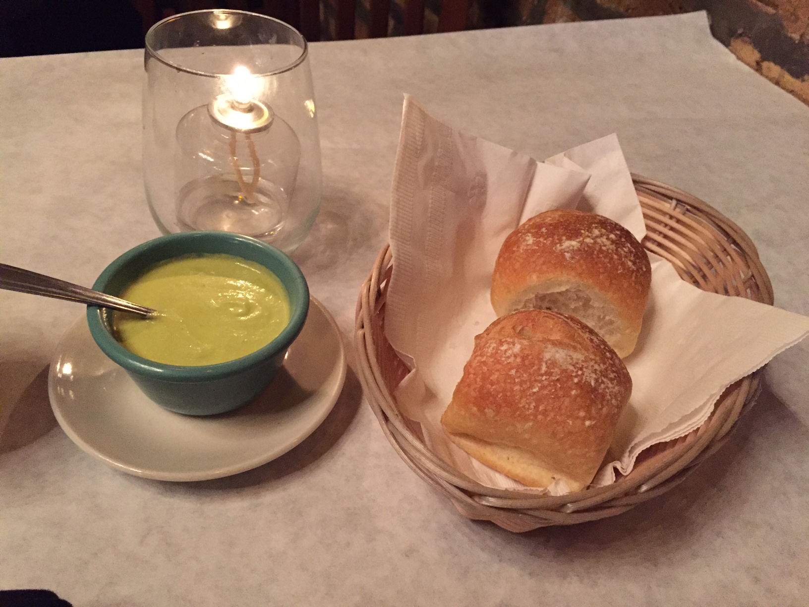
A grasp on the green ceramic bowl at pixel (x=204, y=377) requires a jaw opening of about 9.9 centimetres.
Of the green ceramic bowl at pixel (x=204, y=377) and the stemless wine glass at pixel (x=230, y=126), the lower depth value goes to the green ceramic bowl.
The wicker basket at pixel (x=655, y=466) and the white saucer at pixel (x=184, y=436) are 21.3 centimetres apart.
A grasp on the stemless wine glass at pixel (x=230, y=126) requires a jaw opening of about 10.5 centimetres.
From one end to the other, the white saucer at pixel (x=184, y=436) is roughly 13.4 centimetres.
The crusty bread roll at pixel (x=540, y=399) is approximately 8.5 centimetres in width.
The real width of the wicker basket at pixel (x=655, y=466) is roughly 18.5 centimetres.
